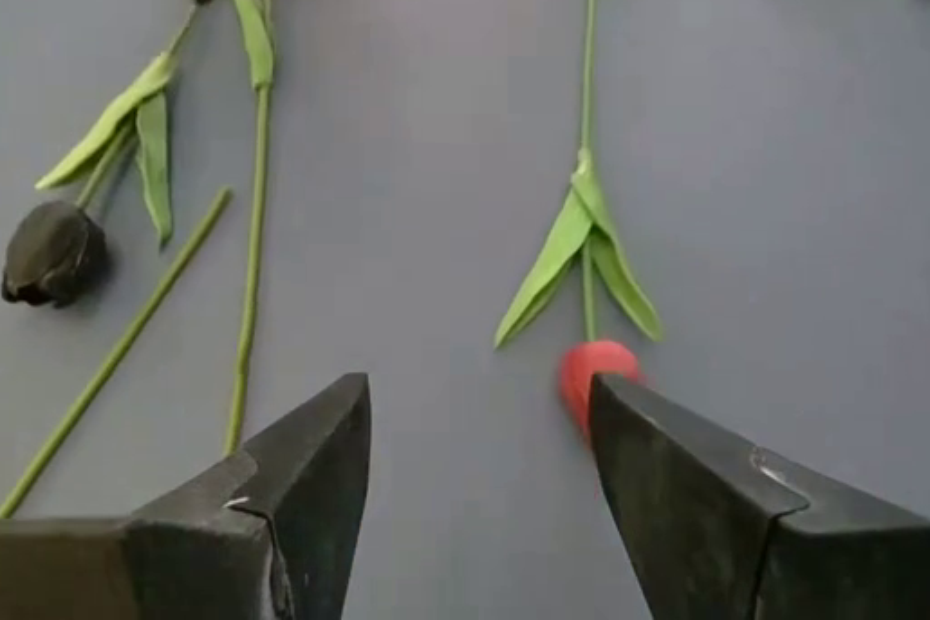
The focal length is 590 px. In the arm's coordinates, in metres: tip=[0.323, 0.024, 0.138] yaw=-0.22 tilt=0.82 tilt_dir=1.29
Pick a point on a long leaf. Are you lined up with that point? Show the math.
Long leaf: pixel (154, 107)
Going straight down, the gripper lands at: (431, 505)
Offset right in the image ≈ -0.140 m
Offset up in the image ≈ 0.187 m
Image right, in the arm's axes = (cos(yaw), sin(yaw)) = (cos(-0.22), sin(-0.22)) = (0.976, -0.218)
Image up, in the arm's axes = (-sin(yaw), cos(yaw)) = (0.218, 0.976)
Move = offset right × image right + offset up × image up = -0.140 × (0.976, -0.218) + 0.187 × (0.218, 0.976) = (-0.096, 0.213) m
Target = tip + move = (0.323, 0.024) + (-0.096, 0.213) = (0.227, 0.237) m
Distance to move = √((-0.096)² + 0.213²) = 0.234 m
Lined up (within 0.02 m)? 0.234 ≥ 0.02, so no
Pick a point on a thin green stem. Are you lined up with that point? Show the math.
Thin green stem: pixel (118, 143)
Going straight down, the gripper lands at: (431, 505)
Offset right in the image ≈ -0.154 m
Offset up in the image ≈ 0.164 m
Image right, in the arm's axes = (cos(yaw), sin(yaw)) = (cos(-0.22), sin(-0.22)) = (0.976, -0.218)
Image up, in the arm's axes = (-sin(yaw), cos(yaw)) = (0.218, 0.976)
Move = offset right × image right + offset up × image up = -0.154 × (0.976, -0.218) + 0.164 × (0.218, 0.976) = (-0.115, 0.194) m
Target = tip + move = (0.323, 0.024) + (-0.115, 0.194) = (0.208, 0.218) m
Distance to move = √((-0.115)² + 0.194²) = 0.226 m
Lined up (within 0.02 m)? 0.226 ≥ 0.02, so no
